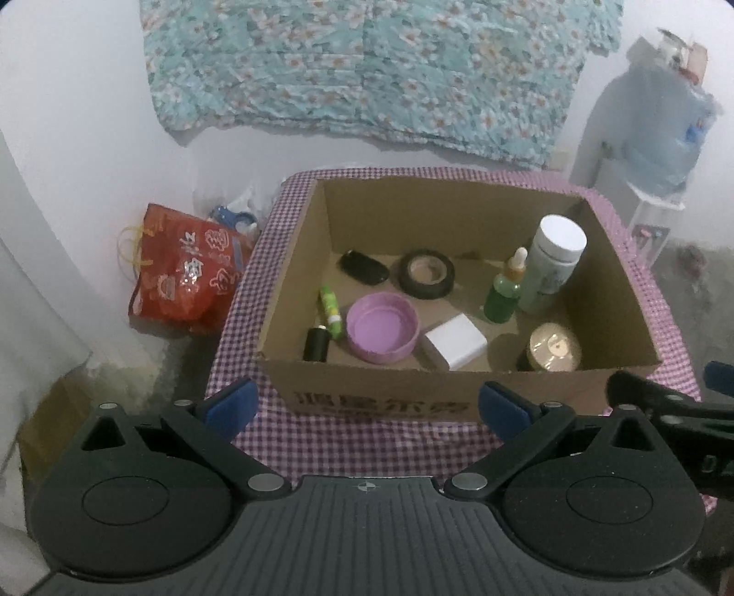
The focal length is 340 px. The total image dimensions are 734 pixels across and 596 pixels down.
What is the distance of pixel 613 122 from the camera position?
2.519 feet

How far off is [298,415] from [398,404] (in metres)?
0.097

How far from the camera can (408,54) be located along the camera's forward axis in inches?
27.64

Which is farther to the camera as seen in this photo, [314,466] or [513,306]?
[513,306]

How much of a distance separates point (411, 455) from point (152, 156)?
968 mm

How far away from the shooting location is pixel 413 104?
815mm

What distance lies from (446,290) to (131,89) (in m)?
0.921

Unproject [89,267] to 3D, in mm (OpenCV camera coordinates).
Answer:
(-608, -77, 567)

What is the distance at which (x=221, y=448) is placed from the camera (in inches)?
2.76

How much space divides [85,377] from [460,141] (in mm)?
1355

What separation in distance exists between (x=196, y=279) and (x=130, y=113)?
1.644 ft

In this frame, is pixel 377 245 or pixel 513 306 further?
pixel 377 245

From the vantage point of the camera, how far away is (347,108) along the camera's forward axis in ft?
2.734

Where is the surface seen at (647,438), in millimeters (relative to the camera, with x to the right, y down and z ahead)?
(73, 35, 63)

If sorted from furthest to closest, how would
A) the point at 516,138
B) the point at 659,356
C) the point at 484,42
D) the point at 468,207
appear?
the point at 516,138 → the point at 484,42 → the point at 468,207 → the point at 659,356

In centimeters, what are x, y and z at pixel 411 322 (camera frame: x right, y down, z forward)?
(4.2, 1.8, 33.1)

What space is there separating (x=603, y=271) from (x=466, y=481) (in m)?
0.306

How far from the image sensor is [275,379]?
0.231 m

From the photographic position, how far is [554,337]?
0.924 ft

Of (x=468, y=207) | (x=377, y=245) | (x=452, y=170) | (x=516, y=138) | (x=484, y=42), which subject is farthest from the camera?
(x=516, y=138)

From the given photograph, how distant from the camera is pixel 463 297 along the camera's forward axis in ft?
1.202

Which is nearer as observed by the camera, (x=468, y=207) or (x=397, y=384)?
(x=397, y=384)

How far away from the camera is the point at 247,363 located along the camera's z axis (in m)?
0.325
